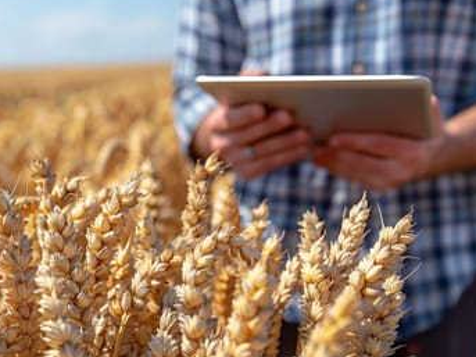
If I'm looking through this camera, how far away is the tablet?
109.7 cm or so.
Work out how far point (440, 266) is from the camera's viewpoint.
Somewhere near 135.4 cm.
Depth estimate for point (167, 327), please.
82.6 cm from the camera.
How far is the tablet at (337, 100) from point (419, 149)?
13.9 cm
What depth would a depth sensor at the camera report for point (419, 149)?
It's roughly 118.2 cm from the lens.
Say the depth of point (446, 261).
It's 135.4 cm away.
